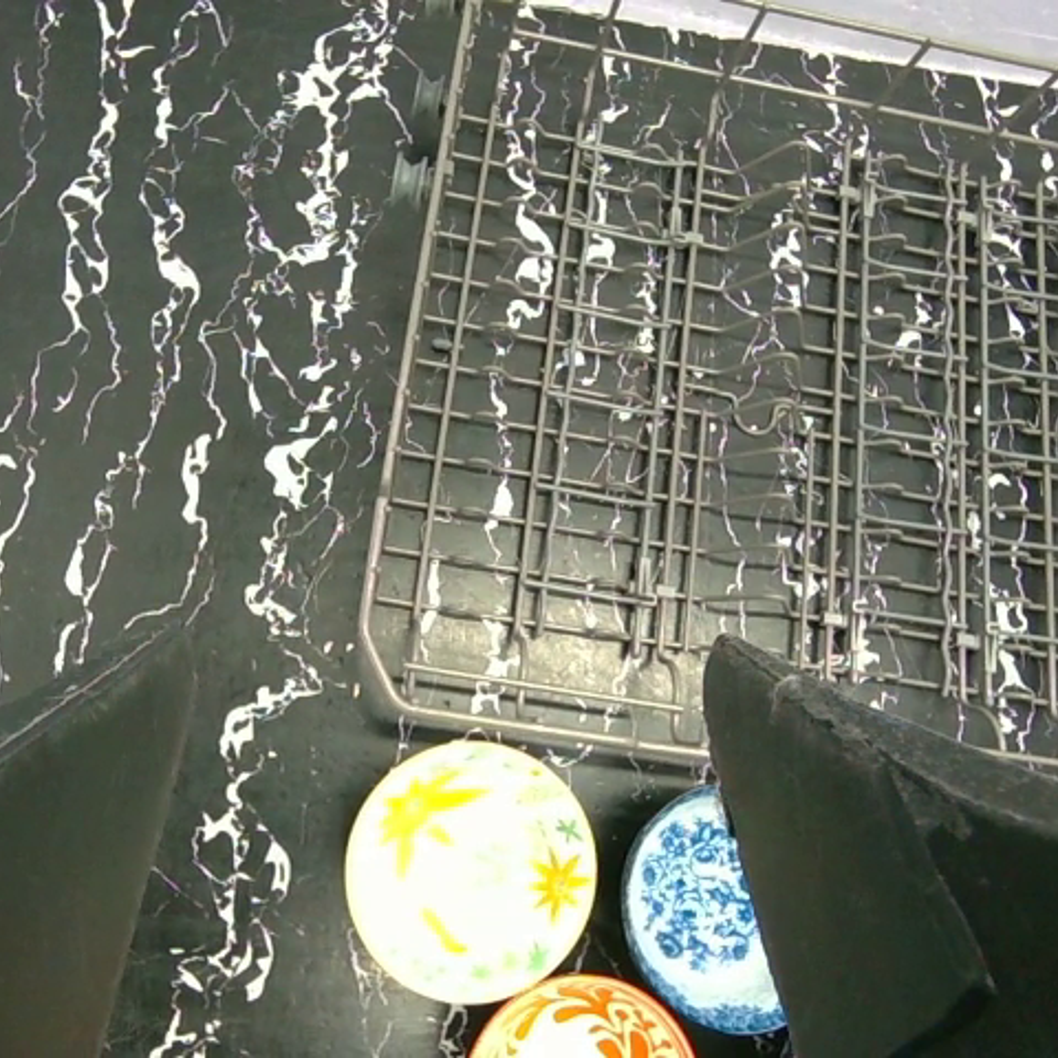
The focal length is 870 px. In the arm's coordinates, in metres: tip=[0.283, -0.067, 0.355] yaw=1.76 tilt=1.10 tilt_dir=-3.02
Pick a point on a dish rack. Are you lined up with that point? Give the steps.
Dish rack: at (737, 397)
Spot straight below the gripper: (377, 706)
Error right in the picture ~ 0.220 m
Error up in the picture ~ 0.190 m
Picture right, in the arm's axes = (cos(yaw), sin(yaw)) = (cos(1.76), sin(1.76)) = (-0.188, 0.982)
Picture up, in the arm's axes = (-sin(yaw), cos(yaw)) = (-0.982, -0.188)
Move = error right * picture right + error up * picture up = 0.220 * (-0.188, 0.982) + 0.190 * (-0.982, -0.188) = (-0.228, 0.180) m
Target = tip + move = (0.283, -0.067) + (-0.228, 0.180) = (0.055, 0.113) m
Distance to move = sqrt((-0.228)**2 + 0.180**2) = 0.290 m
Lined up (within 0.02 m)? 0.290 >= 0.02, so no
